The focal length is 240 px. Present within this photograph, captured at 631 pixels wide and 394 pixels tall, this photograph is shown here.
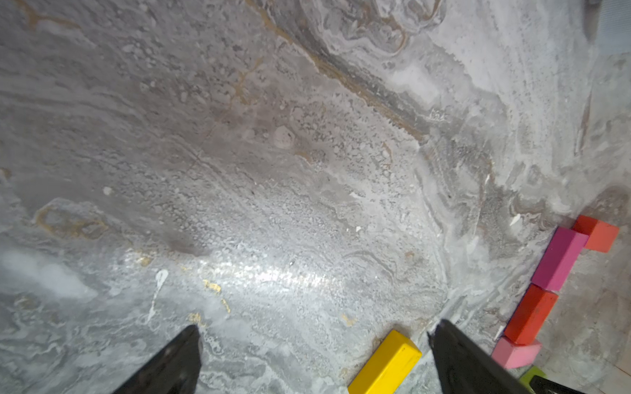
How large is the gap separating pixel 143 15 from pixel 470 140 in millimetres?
183

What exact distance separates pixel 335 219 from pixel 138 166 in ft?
0.319

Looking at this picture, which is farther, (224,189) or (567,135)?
(567,135)

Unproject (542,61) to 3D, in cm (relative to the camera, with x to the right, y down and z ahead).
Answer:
(15.5, -8.7, 16.2)

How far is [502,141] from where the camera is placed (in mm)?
172

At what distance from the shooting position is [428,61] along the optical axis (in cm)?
13.3

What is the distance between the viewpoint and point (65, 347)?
111mm

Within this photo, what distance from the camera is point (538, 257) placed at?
0.797ft

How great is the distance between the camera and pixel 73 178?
94 mm

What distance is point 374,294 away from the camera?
0.565ft

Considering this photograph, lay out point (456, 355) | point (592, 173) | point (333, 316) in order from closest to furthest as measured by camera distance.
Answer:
point (456, 355) < point (333, 316) < point (592, 173)

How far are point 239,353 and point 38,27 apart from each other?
0.162 meters

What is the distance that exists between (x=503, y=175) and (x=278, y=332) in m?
0.196

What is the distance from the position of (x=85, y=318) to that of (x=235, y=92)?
0.385 feet

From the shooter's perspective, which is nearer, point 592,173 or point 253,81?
point 253,81

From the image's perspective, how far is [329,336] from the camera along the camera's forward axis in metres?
0.169

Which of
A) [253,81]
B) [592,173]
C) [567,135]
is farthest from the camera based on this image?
[592,173]

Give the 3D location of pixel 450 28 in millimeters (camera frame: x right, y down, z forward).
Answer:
(74, -87, 131)

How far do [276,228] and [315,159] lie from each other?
4.0 cm

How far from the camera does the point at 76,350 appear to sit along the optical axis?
113mm

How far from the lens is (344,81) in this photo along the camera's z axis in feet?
0.393

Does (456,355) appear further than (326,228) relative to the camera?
No

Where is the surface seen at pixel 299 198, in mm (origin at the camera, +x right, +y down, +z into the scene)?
(-9, 1, 130)
